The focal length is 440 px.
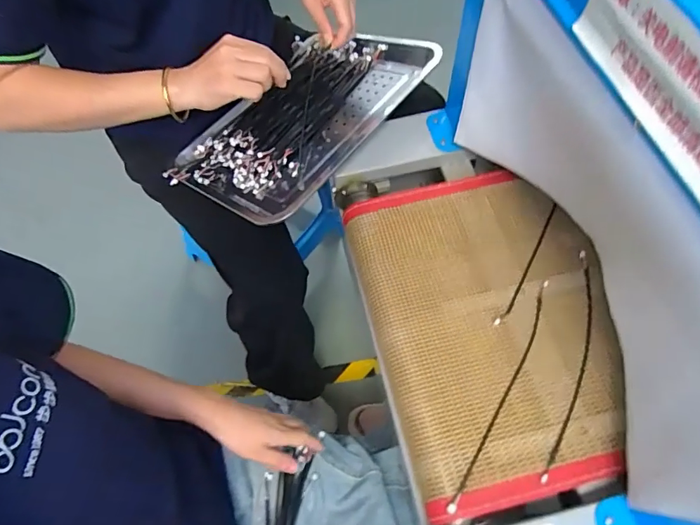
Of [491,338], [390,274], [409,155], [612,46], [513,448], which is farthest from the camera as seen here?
[409,155]

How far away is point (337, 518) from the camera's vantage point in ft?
1.732

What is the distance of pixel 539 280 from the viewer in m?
0.542

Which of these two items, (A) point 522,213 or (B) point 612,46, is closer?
(B) point 612,46

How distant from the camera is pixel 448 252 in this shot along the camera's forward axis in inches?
22.54

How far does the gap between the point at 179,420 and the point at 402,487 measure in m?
0.309

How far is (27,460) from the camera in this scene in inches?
10.28

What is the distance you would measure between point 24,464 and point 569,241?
57.5cm

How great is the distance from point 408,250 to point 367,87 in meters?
0.288

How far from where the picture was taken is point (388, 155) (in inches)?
24.98

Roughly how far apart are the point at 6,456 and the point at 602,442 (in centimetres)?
50.9

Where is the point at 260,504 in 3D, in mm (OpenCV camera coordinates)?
(-104, 283, 519)

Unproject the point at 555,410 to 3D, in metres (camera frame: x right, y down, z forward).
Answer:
(0.220, 0.159, 0.477)

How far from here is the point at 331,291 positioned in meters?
1.269

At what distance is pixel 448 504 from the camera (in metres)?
0.436

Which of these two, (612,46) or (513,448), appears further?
(513,448)

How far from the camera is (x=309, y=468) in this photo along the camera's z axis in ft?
1.781

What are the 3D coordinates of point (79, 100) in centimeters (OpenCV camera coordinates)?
(-33.5, -20.0, 54.9)

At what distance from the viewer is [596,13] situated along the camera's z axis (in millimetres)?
319

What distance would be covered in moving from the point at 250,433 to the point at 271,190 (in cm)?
32.1

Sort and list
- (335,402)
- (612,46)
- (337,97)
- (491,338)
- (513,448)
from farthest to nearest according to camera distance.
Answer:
(335,402) > (337,97) > (491,338) > (513,448) > (612,46)

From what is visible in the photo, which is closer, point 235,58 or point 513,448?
point 513,448

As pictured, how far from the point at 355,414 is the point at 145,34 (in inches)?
31.79
